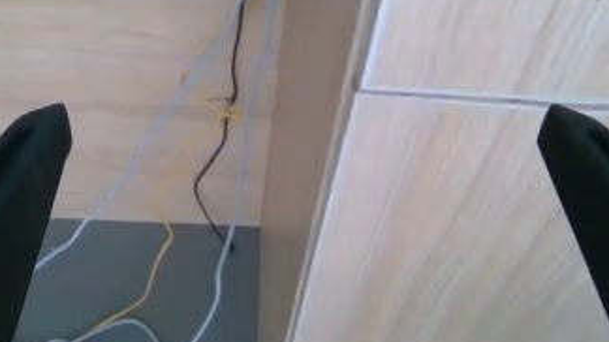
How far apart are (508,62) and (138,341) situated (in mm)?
923

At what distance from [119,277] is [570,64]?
984 mm

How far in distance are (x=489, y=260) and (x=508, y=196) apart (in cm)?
8.0

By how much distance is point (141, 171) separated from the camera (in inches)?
45.60

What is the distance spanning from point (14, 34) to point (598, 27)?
2.733ft

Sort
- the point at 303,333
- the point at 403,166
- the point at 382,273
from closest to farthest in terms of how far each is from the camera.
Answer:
1. the point at 403,166
2. the point at 382,273
3. the point at 303,333

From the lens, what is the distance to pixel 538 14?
13.48 inches

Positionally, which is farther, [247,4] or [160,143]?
[160,143]

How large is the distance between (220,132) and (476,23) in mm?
779

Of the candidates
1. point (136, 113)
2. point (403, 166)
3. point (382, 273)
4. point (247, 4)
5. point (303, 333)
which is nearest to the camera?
point (403, 166)

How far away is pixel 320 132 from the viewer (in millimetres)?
489

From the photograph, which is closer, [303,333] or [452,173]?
[452,173]

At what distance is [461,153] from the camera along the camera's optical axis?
16.65 inches

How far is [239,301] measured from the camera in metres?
1.180

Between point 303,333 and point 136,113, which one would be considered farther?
point 136,113

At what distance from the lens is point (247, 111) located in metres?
1.049

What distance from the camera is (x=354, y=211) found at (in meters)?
0.466

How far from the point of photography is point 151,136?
3.576 ft

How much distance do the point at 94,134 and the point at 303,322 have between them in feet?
2.102

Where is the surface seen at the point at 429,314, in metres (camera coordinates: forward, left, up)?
(0.583, -0.108, -0.128)

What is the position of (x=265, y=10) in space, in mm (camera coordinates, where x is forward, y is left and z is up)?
(901, 57, 223)

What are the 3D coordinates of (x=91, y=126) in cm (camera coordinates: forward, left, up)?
(107.2, 36.5, 7.1)

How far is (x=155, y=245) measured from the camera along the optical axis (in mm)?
1228
